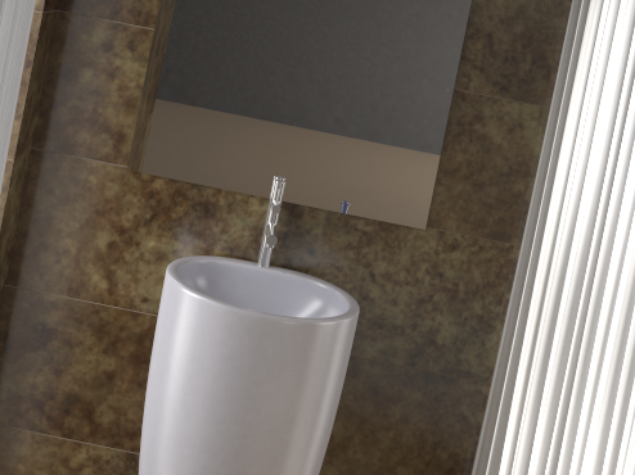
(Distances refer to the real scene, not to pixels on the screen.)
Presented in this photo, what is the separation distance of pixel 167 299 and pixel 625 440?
1.23 m

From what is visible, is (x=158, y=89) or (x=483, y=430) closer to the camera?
(x=158, y=89)

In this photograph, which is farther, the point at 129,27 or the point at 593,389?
the point at 593,389

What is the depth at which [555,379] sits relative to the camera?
2.94 meters

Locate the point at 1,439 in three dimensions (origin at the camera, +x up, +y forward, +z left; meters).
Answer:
(-0.51, 2.97, 0.81)

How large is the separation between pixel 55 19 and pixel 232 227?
27.2 inches

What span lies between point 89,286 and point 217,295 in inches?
13.4

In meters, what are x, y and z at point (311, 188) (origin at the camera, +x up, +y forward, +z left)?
(0.13, 2.85, 0.02)

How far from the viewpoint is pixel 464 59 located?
2.80 meters

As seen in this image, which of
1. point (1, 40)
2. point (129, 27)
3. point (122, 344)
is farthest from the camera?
point (122, 344)

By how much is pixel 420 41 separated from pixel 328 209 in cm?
48

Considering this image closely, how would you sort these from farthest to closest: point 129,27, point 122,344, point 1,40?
point 122,344 → point 129,27 → point 1,40

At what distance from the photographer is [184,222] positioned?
2861 millimetres

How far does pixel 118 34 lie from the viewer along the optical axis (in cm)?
274

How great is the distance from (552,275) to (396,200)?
432 mm

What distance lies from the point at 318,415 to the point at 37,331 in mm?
790

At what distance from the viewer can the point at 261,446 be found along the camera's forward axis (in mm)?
2534

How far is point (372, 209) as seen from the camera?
2.87m

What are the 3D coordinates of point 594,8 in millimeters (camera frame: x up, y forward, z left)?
(568, 2765, -692)

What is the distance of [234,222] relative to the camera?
2865 millimetres

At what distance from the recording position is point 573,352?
9.66 ft

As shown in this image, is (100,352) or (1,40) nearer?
(1,40)

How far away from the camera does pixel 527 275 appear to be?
292 cm
